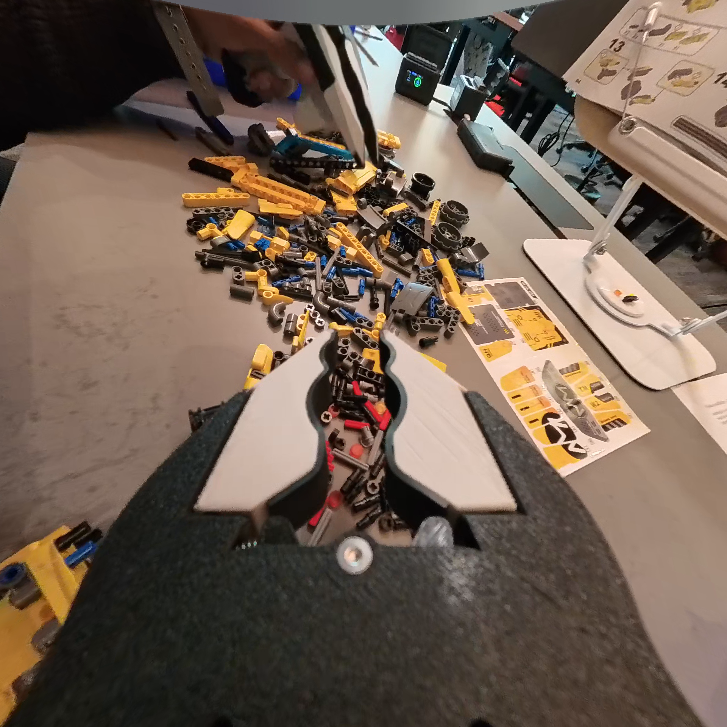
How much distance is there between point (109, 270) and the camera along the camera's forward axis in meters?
0.21

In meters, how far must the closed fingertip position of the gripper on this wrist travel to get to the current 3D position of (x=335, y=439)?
0.07

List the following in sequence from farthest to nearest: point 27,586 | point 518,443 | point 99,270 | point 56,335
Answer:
point 99,270
point 56,335
point 27,586
point 518,443

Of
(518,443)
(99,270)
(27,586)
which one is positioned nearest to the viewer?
(518,443)

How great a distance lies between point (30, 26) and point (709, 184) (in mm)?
504

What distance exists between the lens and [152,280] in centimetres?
21.2

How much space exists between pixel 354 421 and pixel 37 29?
36.3cm

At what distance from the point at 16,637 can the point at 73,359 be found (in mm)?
124

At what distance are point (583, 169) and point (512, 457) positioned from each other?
4.15 m

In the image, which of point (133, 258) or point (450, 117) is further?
point (450, 117)

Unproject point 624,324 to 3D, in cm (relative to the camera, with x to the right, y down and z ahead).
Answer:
(29.9, -4.5, 34.9)

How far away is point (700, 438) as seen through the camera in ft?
0.93

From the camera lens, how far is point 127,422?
0.529 feet

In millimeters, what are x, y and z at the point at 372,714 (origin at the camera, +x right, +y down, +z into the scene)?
(1, 43, 37)

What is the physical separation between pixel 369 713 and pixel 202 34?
0.42 m

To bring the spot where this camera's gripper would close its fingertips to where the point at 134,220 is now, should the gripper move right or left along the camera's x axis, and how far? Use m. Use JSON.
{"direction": "left", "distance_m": 0.178}

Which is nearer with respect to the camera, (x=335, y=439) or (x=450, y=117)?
(x=335, y=439)

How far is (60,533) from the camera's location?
0.418 ft

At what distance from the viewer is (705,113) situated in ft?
0.73

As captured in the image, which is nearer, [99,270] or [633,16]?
[99,270]

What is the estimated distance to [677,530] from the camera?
0.22 m

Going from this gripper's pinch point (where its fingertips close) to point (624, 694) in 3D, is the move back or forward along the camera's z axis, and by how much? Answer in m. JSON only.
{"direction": "back", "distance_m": 0.114}

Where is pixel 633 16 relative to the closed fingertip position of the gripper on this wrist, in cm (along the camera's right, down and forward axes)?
(22.5, -27.5, 10.1)

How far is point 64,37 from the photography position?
0.758 feet

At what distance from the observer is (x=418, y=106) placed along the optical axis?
57.9 cm

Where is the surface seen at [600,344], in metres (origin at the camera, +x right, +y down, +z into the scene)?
(0.250, -0.020, 0.322)

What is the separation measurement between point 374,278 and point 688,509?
0.30m
